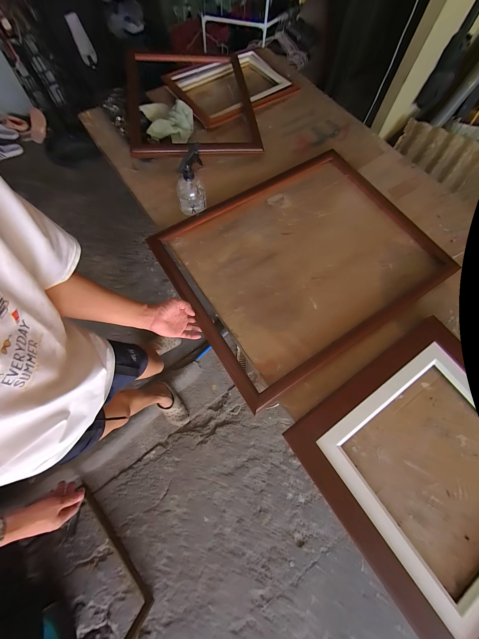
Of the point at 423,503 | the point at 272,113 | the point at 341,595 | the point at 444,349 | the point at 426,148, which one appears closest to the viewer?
the point at 423,503

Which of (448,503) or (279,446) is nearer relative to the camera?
(448,503)

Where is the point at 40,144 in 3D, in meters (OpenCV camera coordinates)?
(-1.657, -1.455, 1.942)

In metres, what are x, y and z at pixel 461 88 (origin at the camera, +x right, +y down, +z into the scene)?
(1.026, -1.067, 1.080)

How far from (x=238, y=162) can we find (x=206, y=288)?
1.623 feet

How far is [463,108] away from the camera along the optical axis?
111.2cm

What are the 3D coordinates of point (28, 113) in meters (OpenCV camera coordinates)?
(-1.663, -1.624, 1.843)

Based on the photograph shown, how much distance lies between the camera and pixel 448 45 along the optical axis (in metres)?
0.99

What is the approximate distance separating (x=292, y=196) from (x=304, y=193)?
40mm

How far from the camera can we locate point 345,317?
0.63m

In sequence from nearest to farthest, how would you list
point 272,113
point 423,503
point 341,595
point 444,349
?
point 423,503 < point 444,349 < point 272,113 < point 341,595

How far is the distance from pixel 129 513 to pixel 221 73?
2.02 m

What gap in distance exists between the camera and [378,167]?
844 millimetres

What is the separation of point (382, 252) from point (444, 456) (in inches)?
21.27

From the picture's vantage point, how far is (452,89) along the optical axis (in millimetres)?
1097

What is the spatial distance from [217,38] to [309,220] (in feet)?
6.56

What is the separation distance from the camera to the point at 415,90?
3.624 ft

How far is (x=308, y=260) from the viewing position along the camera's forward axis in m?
0.69

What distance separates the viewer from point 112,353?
57.8 centimetres

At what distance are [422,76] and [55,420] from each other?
1834mm

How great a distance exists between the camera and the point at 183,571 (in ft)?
3.42

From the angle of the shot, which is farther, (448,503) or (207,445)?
(207,445)

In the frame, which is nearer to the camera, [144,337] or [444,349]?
[444,349]
